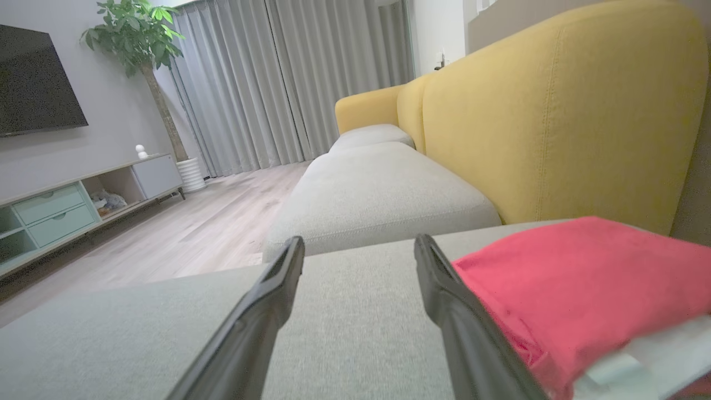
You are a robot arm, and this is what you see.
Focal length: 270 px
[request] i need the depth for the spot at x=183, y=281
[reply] 1.5 feet.
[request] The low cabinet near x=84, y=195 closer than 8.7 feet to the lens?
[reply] Yes.
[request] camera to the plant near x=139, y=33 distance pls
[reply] 8.0 feet.
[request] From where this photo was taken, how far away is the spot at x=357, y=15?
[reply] 10.1 feet.
